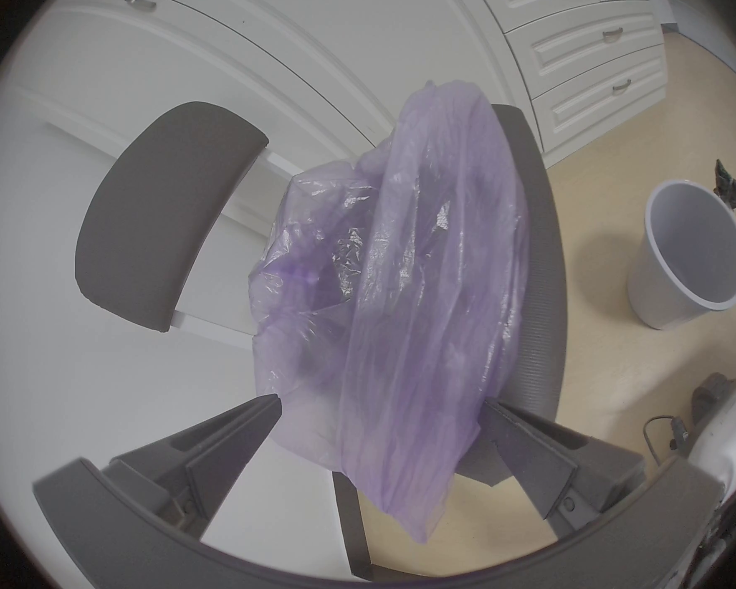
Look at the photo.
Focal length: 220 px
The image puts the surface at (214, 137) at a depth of 270 mm.
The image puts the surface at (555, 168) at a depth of 487 mm.
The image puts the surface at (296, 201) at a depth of 196 mm.
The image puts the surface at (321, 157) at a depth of 449 mm.
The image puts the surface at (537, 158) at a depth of 142 mm.
